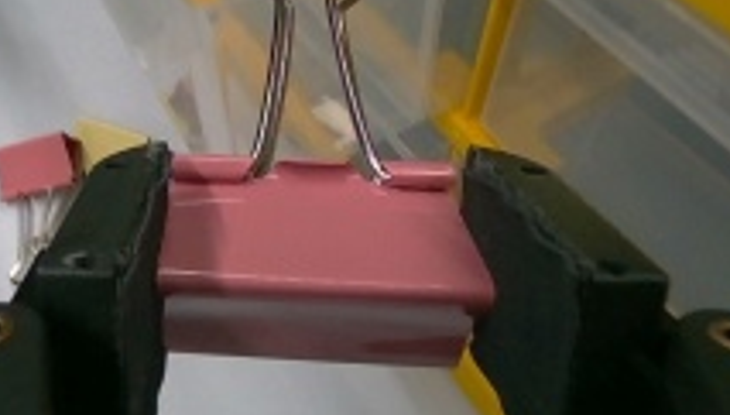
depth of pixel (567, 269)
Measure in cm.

7.3

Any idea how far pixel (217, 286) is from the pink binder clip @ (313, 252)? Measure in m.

0.012

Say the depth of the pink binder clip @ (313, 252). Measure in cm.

8.3

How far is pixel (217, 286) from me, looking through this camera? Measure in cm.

7.8

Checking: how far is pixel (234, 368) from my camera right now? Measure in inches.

12.5

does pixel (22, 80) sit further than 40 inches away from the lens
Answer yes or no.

No

